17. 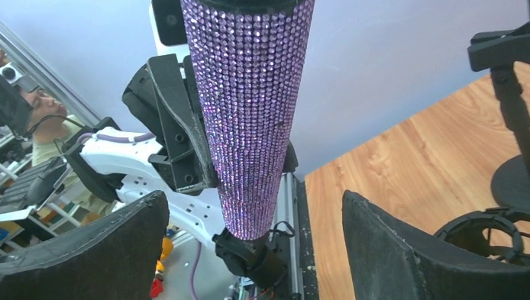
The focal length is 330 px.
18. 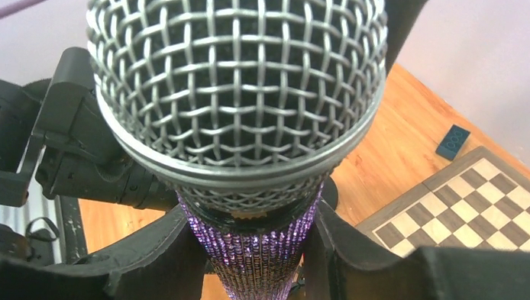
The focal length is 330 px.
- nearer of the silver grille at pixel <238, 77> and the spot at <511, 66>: The silver grille at pixel <238, 77>.
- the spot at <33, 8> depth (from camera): 49 centimeters.
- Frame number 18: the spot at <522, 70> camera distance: 50 centimeters.
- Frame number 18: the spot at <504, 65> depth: 52 centimeters.
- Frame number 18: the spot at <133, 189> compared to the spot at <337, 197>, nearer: The spot at <133, 189>.
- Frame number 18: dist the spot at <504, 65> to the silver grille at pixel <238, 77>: 62 centimeters.
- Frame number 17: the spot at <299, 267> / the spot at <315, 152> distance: 31 centimeters.
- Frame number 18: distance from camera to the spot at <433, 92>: 67 centimeters.
